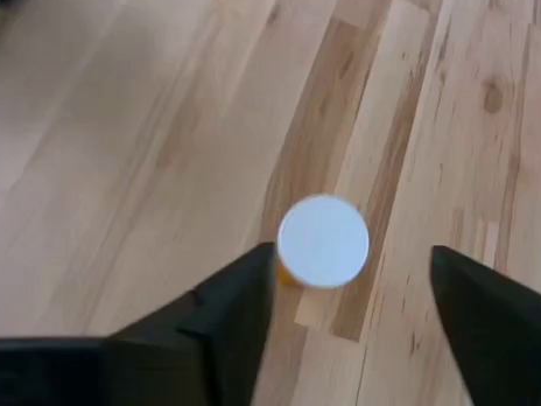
**Question:** Which horizontal direction in the frame should the gripper slide to get away from the round white cap @ (323,232)?
**Answer:** Right.

**Question:** Assess: does a 6 inches forward motion of the gripper take the fingertips past the round white cap @ (323,232)? Answer yes or no.
**Answer:** Yes.

